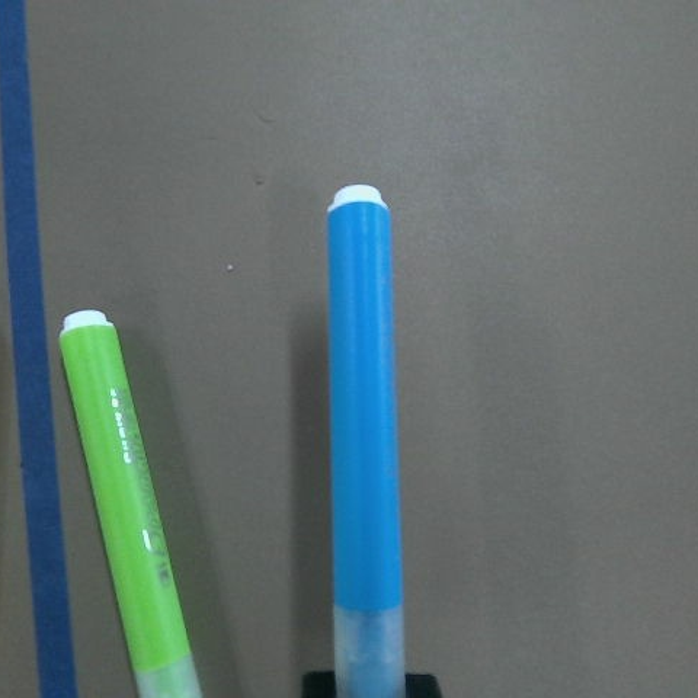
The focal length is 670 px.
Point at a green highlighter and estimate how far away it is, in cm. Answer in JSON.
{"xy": [125, 496], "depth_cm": 17.5}
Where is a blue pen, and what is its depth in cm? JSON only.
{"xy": [365, 438], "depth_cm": 14.4}
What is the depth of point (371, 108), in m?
0.211
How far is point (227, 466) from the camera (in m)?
0.190
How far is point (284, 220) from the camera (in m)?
0.204
